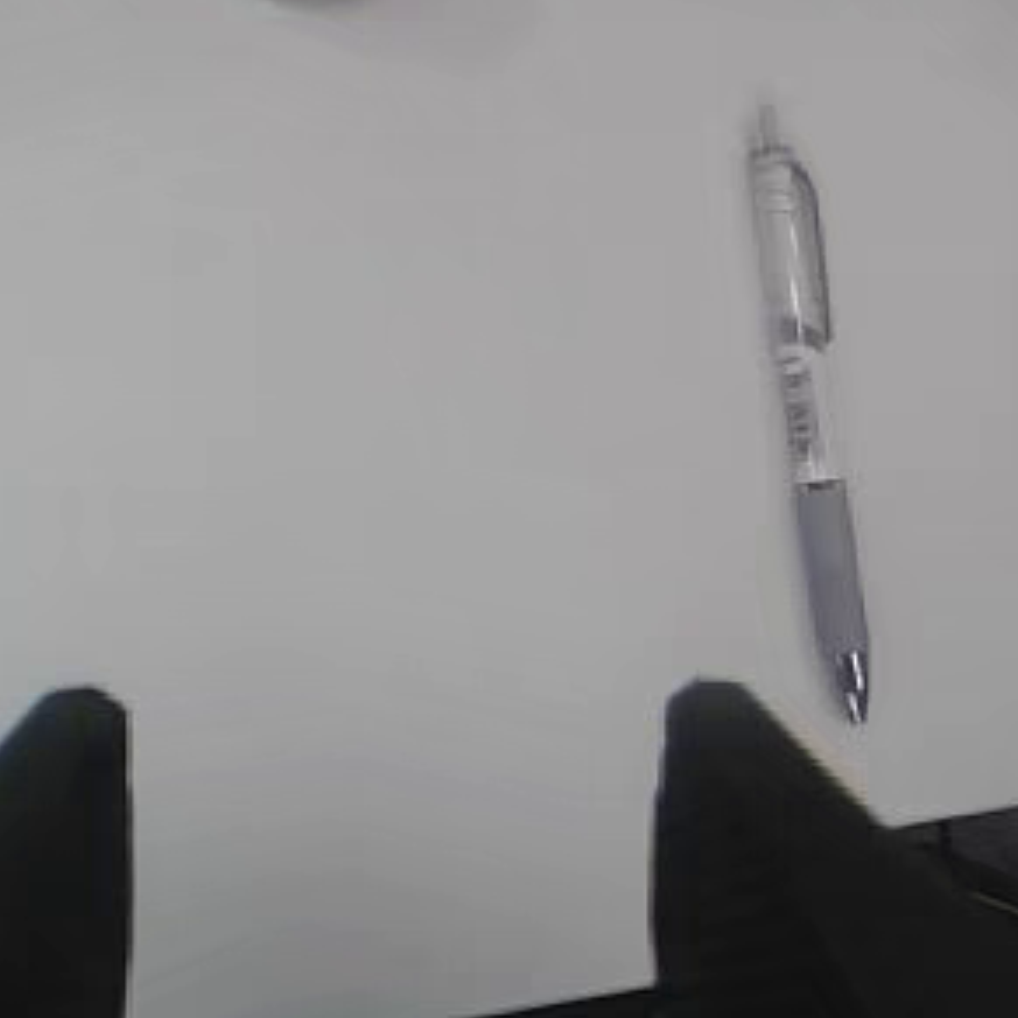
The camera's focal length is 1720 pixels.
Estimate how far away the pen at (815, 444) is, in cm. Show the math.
True size ≈ 14.9 cm
Edges: (774, 112), (850, 719)
Size in pixels = √((850 − 774)² + (719 − 112)²) = 612 px
Depth = focal length × true size / size in pixels = 1720 × 14.9 / 612 = 41.9 cm
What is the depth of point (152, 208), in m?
0.409
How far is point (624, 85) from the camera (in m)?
0.429
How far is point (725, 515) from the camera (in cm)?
40.9
